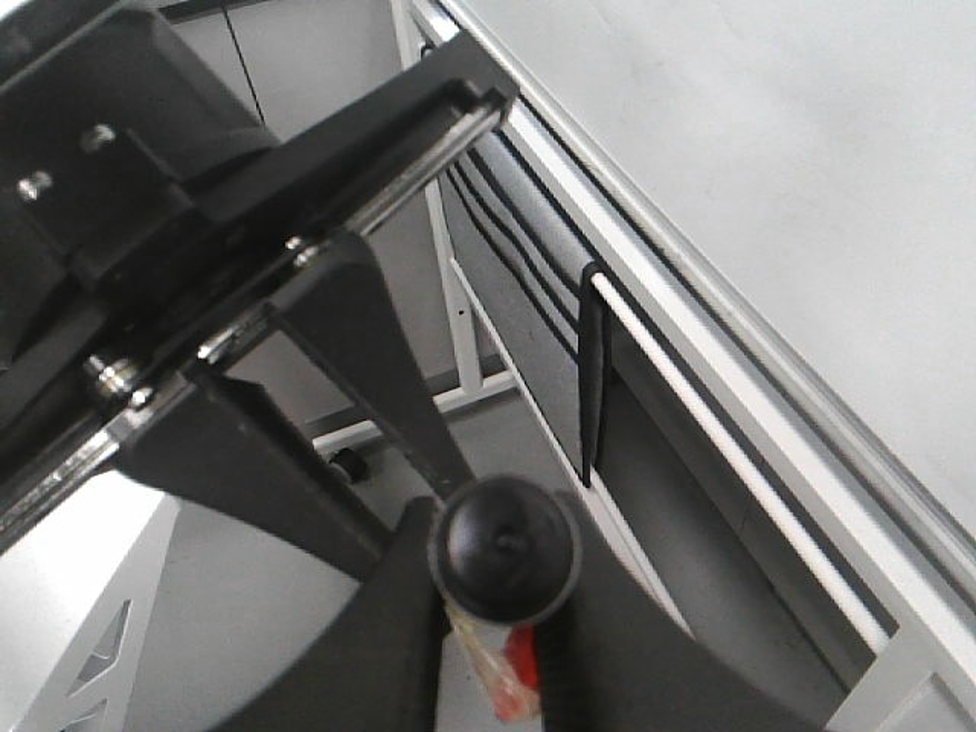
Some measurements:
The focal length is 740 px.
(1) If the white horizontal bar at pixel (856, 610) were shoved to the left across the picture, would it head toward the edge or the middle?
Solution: the middle
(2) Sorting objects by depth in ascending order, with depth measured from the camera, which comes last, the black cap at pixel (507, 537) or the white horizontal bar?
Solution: the white horizontal bar
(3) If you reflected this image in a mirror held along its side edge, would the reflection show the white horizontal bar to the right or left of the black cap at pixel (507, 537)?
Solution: left
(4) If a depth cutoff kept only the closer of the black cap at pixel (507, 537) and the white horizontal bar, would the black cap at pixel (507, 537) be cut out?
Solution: no
